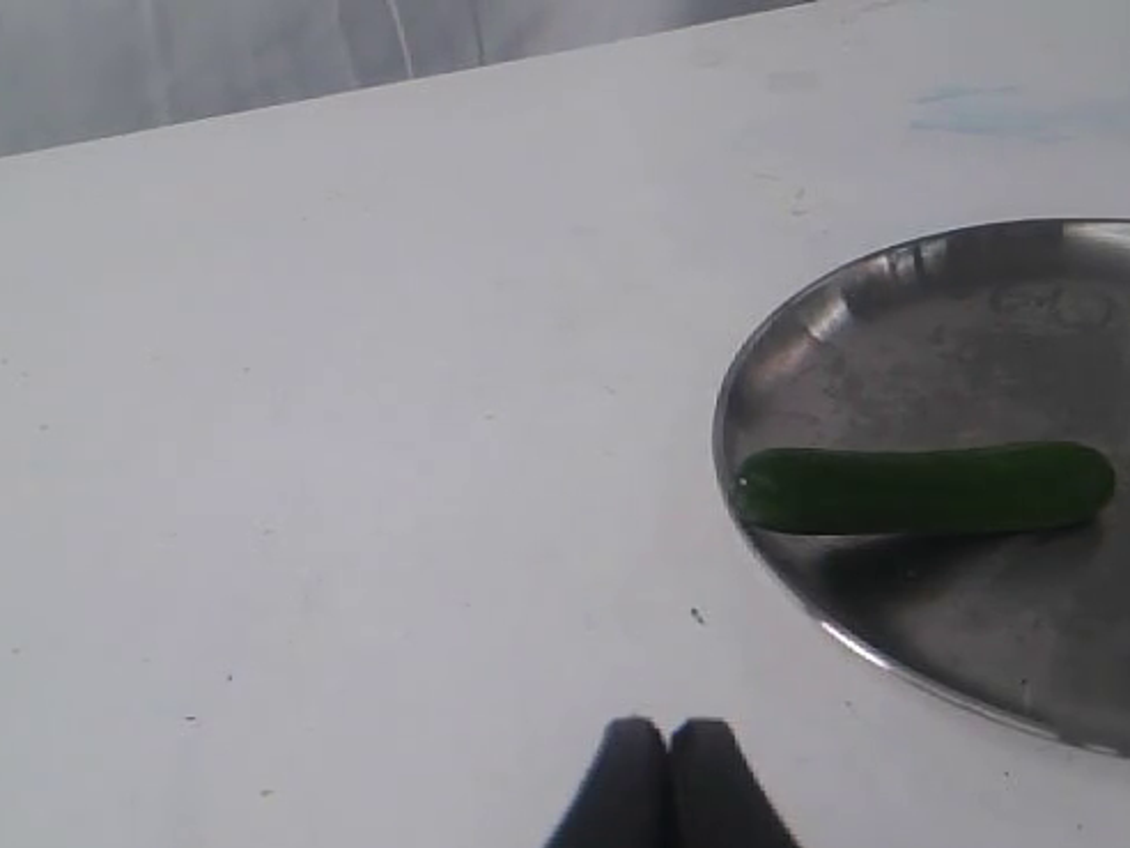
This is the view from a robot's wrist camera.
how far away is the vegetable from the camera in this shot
Approx. 12.5 inches.
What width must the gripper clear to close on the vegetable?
Approx. 1.0 inches.
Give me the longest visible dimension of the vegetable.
Approx. 4.4 inches.
